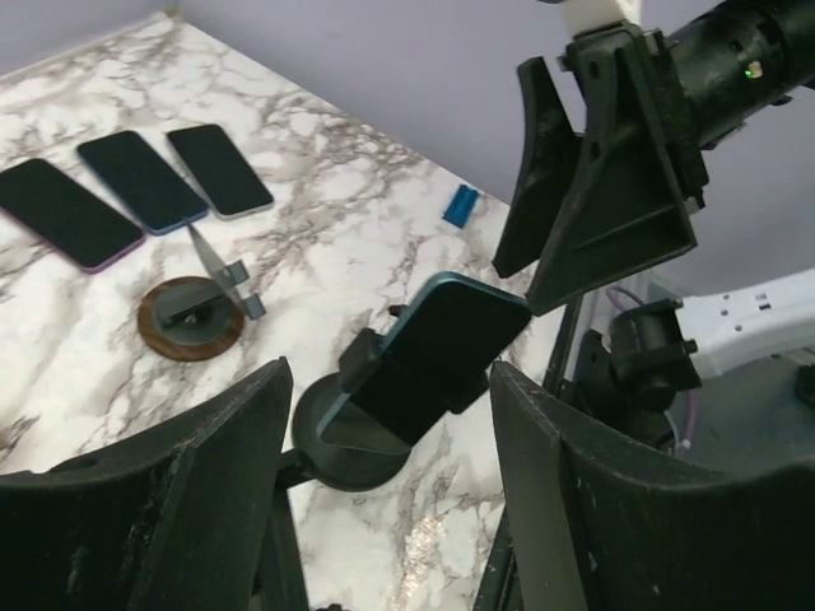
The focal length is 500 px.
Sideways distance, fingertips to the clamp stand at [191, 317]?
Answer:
Left 20 cm.
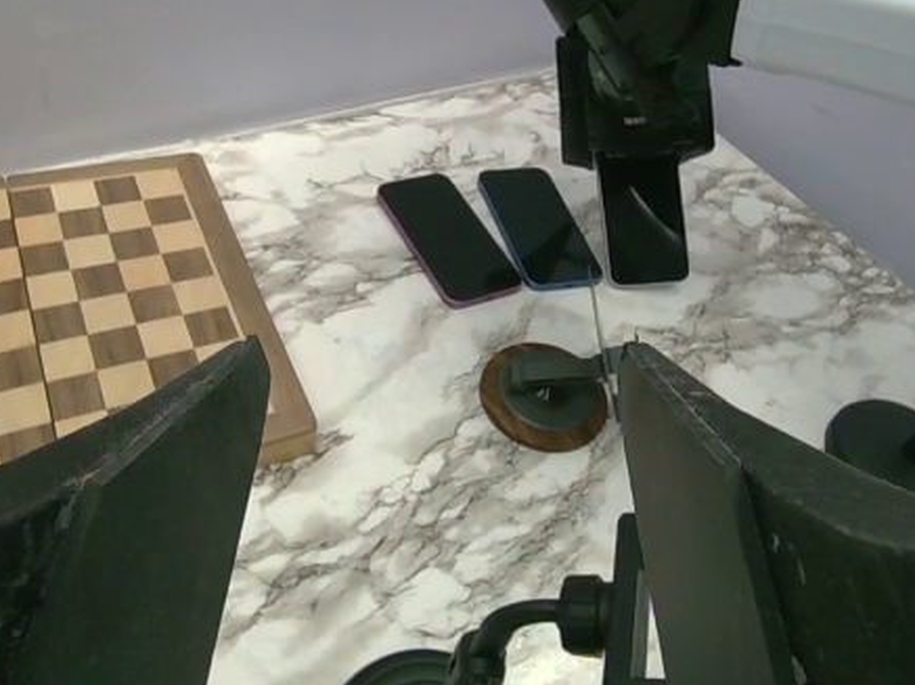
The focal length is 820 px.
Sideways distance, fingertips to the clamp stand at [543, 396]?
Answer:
Right 5 cm.
